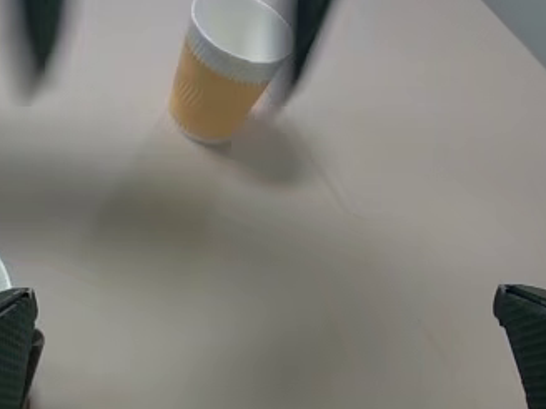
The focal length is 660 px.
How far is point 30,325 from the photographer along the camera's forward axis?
99mm

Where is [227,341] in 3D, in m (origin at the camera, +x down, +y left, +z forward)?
(0.078, 0.026, 0.372)

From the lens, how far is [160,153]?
0.44 metres

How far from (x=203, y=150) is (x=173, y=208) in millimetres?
62

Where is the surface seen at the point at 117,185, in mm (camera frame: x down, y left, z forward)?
(-12, 97, 409)

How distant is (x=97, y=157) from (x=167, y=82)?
3.90 inches

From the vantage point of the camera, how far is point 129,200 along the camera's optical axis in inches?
15.98

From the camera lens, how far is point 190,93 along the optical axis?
0.43 m

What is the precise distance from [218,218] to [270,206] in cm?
4.3

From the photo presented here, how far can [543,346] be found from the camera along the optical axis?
9.5 centimetres

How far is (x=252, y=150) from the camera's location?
0.48 m

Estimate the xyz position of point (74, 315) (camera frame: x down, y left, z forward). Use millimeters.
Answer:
(59, 105, 341)

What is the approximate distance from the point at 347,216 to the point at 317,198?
2.5 centimetres

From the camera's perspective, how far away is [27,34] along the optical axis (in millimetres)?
203

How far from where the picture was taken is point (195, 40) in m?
0.40

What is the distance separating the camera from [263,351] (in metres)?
0.38

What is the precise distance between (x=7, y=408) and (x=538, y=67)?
31.34 inches

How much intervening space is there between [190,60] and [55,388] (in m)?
0.21
